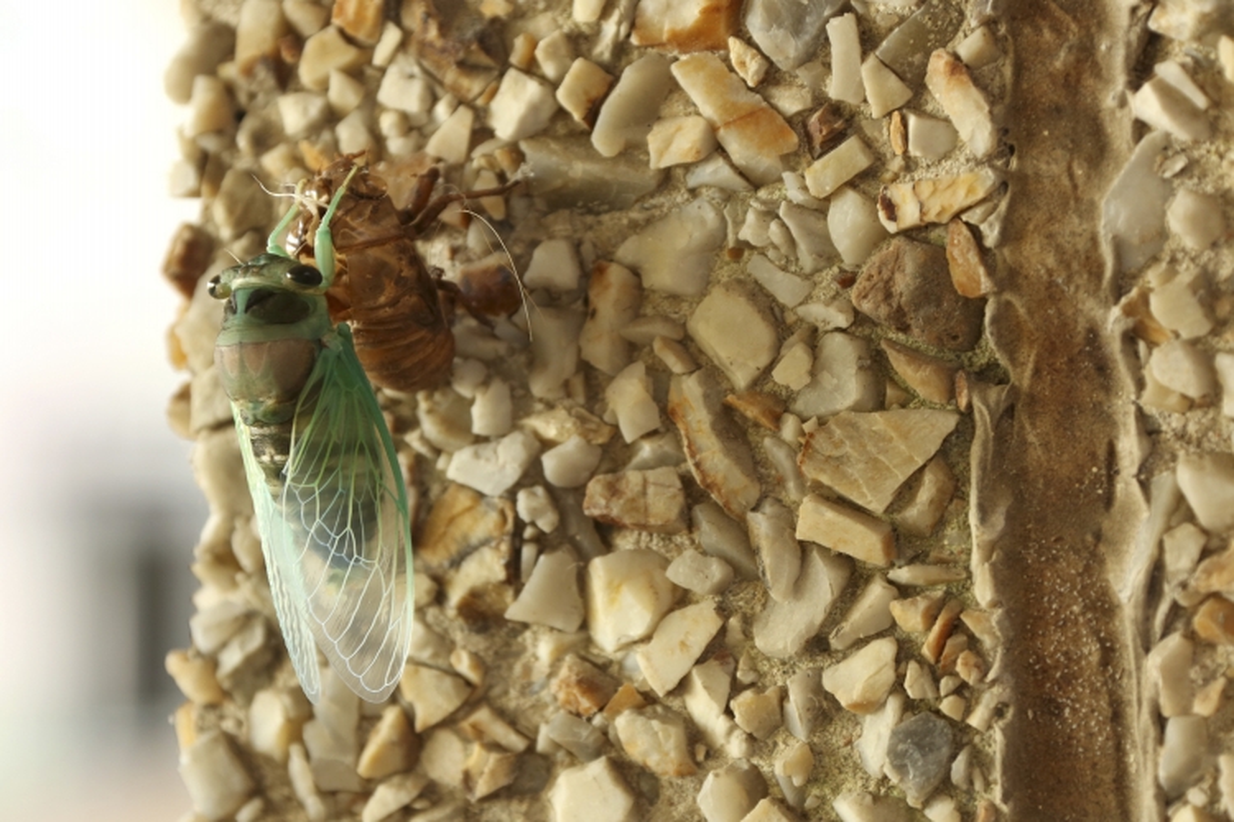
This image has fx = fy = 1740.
1. Give me the range from the camera to the white stone at x=802, y=605. Use centimeters.
17.1cm
2. Need depth of the brown stone at x=917, y=296 from the camera. Use centimeters.
16.5cm
3. Work out how far the embedded pebble at x=874, y=451 is from the camera's viewpoint. Use centimeters.
16.7cm
4. For this image, is the camera closer to pixel x=1053, y=132 or not, when compared with pixel x=227, y=127?
yes
5. What distance is there between the brown exoskeleton at x=389, y=275 and the brown stone at x=917, y=296 in centimeters?
5.3cm
6. Tell me the distance between the camera and the green cicada at x=320, y=469. Use centimeters.
17.8cm
7. What's the depth to the brown exoskeleton at x=389, y=275 in centimeters?
17.7cm
8. Depth to pixel x=1106, y=311, please. Use centimeters.
15.9cm
